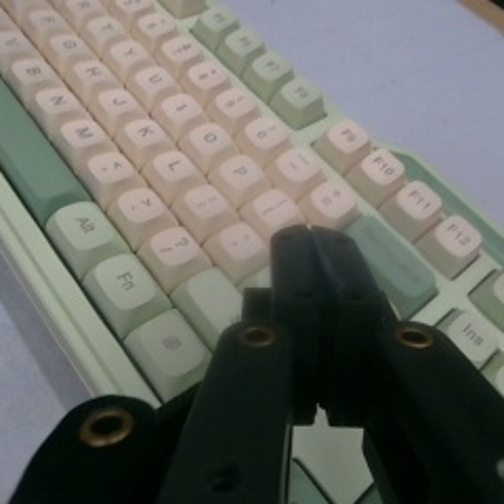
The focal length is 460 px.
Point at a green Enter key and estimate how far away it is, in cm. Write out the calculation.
Location: (389, 261)
Opposite edges: (362, 217), (424, 305)
Apparent span = √((424 - 362)² + (305 - 217)²) = 108 px
Physical span ≈ 3.6 cm
Distance = focal length · physical span / apparent span = 460 · 3.6 / 108 = 15.3 cm
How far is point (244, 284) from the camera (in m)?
0.142
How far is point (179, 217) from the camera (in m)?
0.153
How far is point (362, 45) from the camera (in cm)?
30.1
